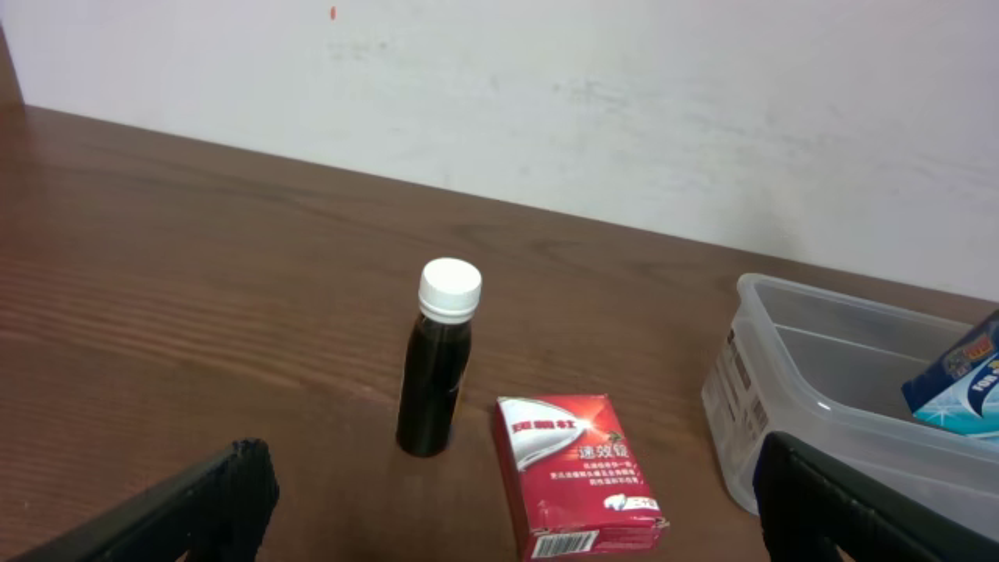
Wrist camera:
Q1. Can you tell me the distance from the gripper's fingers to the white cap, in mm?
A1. 149

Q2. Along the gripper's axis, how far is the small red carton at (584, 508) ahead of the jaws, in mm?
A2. 100

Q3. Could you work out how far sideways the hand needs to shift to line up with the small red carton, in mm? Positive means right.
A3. +40

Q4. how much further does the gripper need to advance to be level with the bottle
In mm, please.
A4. 139

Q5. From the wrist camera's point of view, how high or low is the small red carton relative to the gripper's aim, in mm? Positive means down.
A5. +133

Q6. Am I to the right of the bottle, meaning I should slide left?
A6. Yes

